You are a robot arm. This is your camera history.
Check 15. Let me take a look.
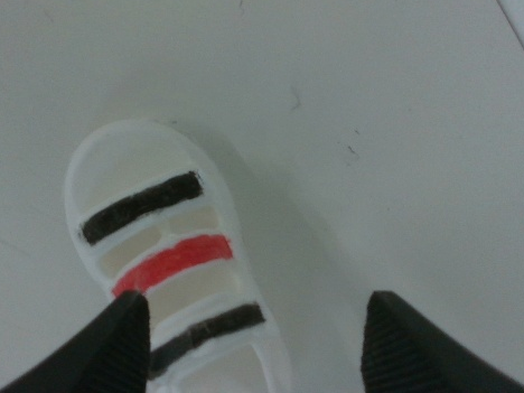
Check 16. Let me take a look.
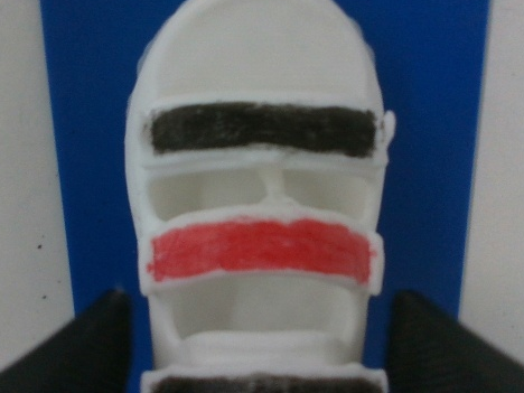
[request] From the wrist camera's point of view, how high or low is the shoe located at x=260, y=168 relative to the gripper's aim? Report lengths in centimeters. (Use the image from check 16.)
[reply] 4.3 up
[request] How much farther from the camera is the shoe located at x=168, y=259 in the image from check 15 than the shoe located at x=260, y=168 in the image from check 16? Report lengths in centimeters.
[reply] 8.4
